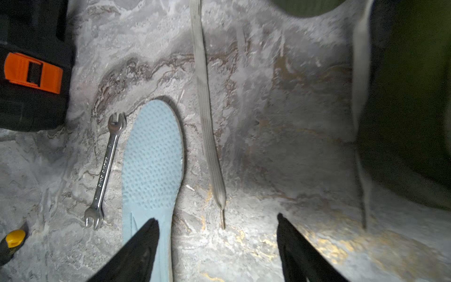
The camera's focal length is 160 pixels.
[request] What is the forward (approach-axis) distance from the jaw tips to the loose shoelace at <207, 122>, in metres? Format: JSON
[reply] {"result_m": 0.091}
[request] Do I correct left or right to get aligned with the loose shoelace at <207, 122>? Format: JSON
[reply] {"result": "left"}
